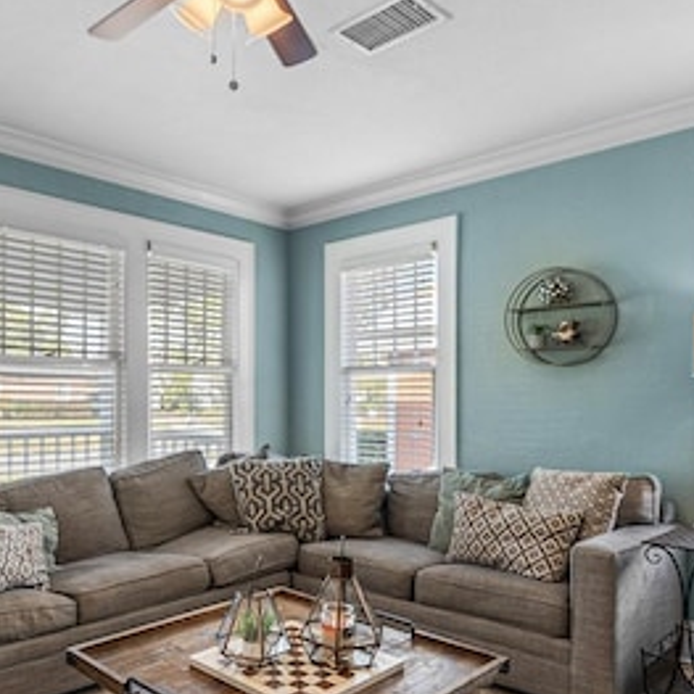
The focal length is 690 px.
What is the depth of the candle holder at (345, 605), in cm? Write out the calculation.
Edge pixels: (340, 554), (340, 669)
Physical size ≈ 35.2 cm
Size in pixels = 669 - 554 = 115 px
Distance = focal length · physical size / size in pixels = 690 · 35.2 / 115 = 211.2 cm
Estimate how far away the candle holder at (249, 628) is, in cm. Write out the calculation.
Edge pixels: (254, 590), (254, 667)
Physical size ≈ 23.2 cm
Size in pixels = 667 - 590 = 77 px
Distance = focal length · physical size / size in pixels = 690 · 23.2 / 77 = 207.9 cm
